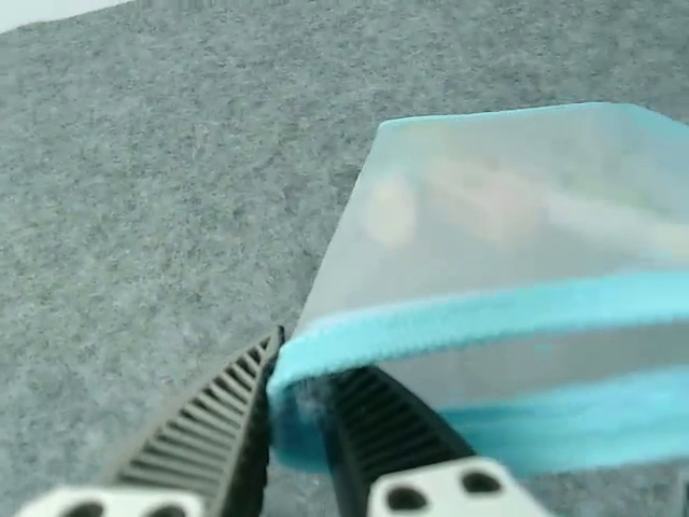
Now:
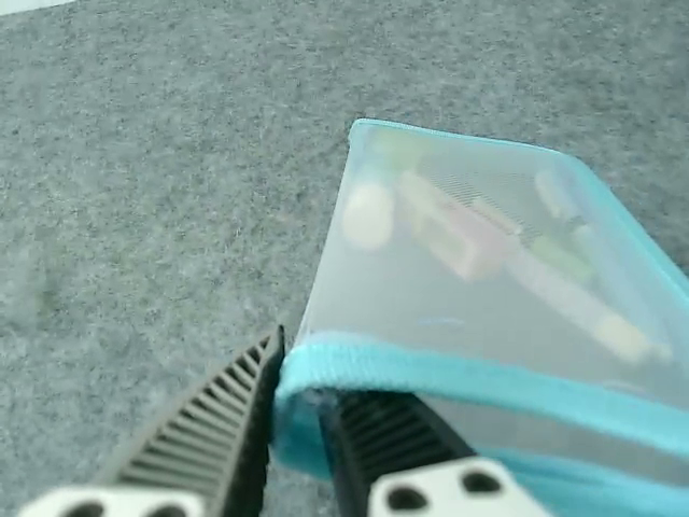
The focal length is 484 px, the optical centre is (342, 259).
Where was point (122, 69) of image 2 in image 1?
[45, 100]
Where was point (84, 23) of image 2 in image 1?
[5, 58]
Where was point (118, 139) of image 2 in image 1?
[44, 172]
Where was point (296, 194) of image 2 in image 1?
[232, 212]
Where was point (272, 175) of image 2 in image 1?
[207, 194]
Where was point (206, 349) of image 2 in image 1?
[145, 381]
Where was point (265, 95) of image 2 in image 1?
[196, 114]
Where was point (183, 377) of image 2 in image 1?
[121, 414]
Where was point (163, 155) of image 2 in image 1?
[92, 184]
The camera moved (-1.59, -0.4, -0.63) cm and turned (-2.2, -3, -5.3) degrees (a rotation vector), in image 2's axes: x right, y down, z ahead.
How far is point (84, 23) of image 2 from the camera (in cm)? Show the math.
Same point in image 1: (5, 58)
Lens distortion: small
Corrected for the turn = (5, 58) rotated by (2.2, 3, 5.3) degrees = (56, 14)
Disparity in x = 56 - 84 = -28 px
Pixels from centre = 56 - 342 = -286 px
Depth = (focal length * move right - pixels from centre * move ahead) / disparity = (484 * (-1.59) - (-286) * (-0.63)) / (-28) = (-769.56 - 180.18) / (-28) = -949.74 / (-28) = 33.9 cm
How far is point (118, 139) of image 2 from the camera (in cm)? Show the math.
Same point in image 1: (44, 172)
Lens distortion: small
Corrected for the turn = (44, 172) rotated by (2.2, 3, 5.3) degrees = (85, 130)
Disparity in x = 85 - 118 = -33 px
Pixels from centre = 85 - 342 = -257 px
Depth = (focal length * move right - pixels from centre * move ahead) / disparity = (484 * (-1.59) - (-257) * (-0.63)) / (-33) = (-769.56 - 161.91) / (-33) = -931.47 / (-33) = 28.2 cm
